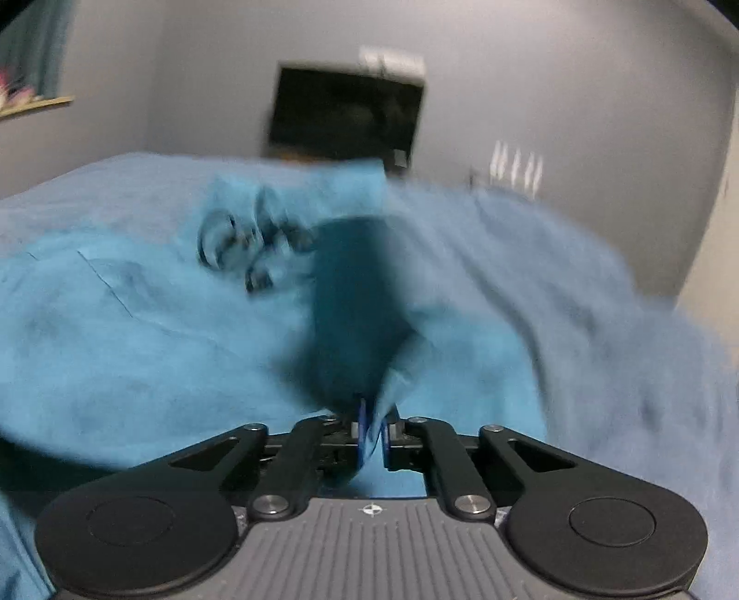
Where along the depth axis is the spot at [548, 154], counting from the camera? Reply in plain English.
It's roughly 1.57 m from the lens.
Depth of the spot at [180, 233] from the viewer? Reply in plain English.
I'd say 0.40 m.
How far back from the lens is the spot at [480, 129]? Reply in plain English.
It's about 1.58 m away.
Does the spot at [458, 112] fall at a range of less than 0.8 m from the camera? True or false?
False.
